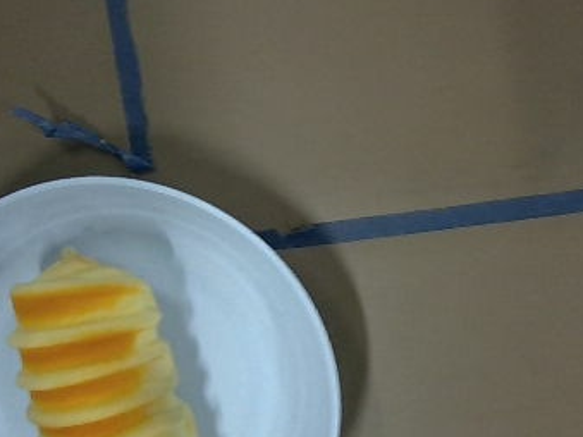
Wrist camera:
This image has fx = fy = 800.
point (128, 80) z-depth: 0.351 metres
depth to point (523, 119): 0.332 metres
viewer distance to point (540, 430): 0.355 metres
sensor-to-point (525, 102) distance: 0.331 metres
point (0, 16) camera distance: 0.352 metres
